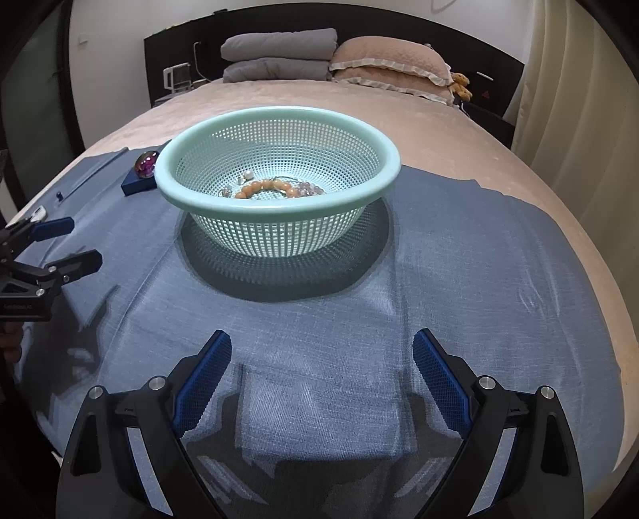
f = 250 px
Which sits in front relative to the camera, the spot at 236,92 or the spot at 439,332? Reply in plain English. Of the spot at 236,92 and the spot at 439,332, the shallower in depth is the spot at 439,332.
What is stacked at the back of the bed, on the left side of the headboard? They are folded grey pillows or blankets.
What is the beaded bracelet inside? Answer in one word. Basket
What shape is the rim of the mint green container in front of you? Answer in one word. Round
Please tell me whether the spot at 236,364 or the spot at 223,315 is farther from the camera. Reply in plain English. Between the spot at 223,315 and the spot at 236,364, the one that lies farther from the camera is the spot at 223,315.
